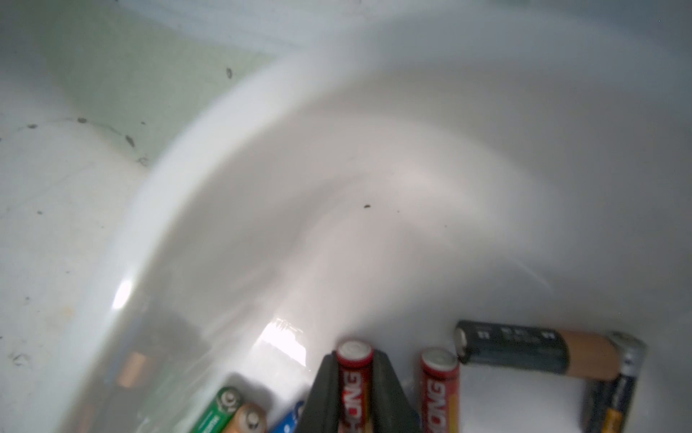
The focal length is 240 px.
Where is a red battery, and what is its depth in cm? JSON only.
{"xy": [438, 361], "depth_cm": 8.8}
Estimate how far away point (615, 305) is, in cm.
9.1
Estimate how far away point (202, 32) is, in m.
0.093
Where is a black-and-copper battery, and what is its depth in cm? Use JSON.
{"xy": [575, 354], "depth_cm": 8.3}
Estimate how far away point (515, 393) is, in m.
0.097
